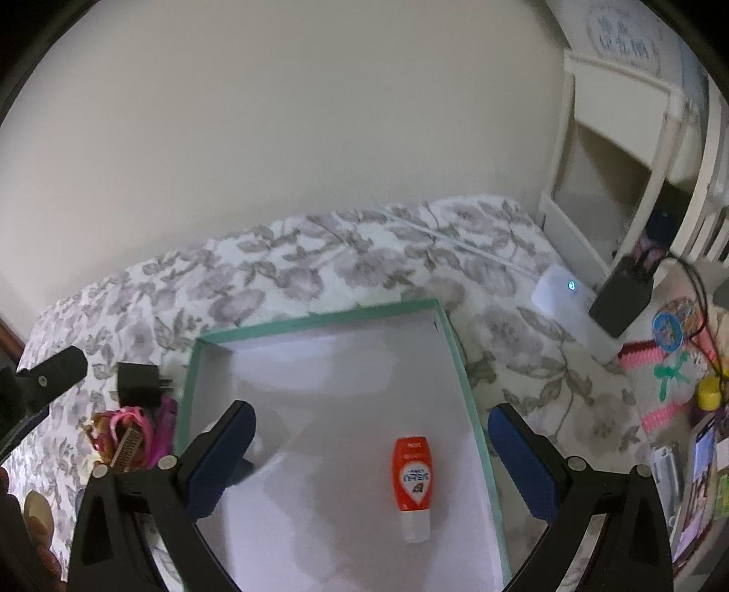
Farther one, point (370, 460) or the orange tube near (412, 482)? Point (370, 460), it's more distant.
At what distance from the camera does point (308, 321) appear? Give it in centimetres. It's 24.1 centimetres away.
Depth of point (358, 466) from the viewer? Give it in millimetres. It's about 187 millimetres away.
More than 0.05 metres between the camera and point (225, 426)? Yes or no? Yes
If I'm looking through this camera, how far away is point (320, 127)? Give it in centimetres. About 30.8 centimetres from the camera.
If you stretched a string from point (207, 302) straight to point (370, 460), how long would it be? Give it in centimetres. It's about 25.8 centimetres.
